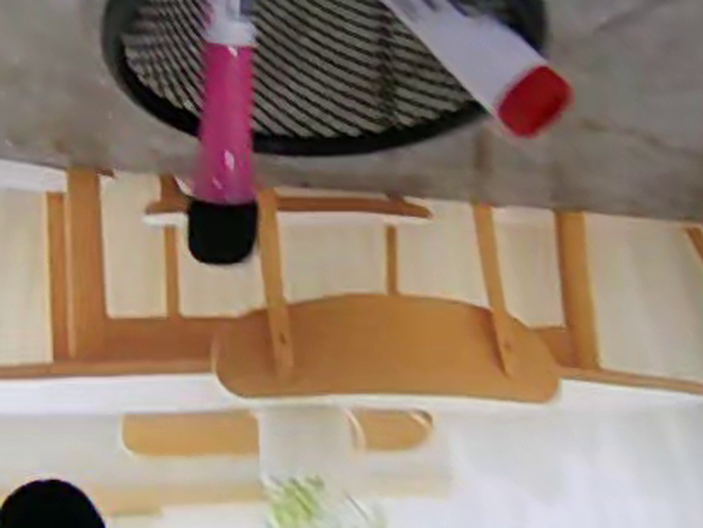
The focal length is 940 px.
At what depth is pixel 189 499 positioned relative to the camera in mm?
417

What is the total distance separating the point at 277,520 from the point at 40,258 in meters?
0.174

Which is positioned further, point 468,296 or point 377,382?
point 468,296

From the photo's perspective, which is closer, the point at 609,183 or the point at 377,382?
the point at 377,382

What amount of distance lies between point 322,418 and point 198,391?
0.060 meters

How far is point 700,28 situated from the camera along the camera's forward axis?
0.359 meters

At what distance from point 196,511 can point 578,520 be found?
0.180 metres

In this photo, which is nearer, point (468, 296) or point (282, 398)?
point (282, 398)

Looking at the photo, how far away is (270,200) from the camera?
0.499 m

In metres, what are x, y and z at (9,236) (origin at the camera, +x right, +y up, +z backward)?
(-0.169, 0.014, -0.464)

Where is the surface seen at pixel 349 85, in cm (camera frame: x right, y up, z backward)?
(0.0, 4.3, -22.6)

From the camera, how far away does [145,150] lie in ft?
1.509

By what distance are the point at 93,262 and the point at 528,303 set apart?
22.9cm

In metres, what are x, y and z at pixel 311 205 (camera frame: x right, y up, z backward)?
(-0.021, 0.032, -0.506)

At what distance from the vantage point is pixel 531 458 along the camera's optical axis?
0.460 meters

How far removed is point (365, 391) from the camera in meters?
0.454

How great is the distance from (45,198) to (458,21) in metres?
0.345

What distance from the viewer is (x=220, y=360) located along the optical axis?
17.81 inches

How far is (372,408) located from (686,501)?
168mm

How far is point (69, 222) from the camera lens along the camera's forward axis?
1.557 feet

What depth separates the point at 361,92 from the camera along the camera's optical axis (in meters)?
0.227
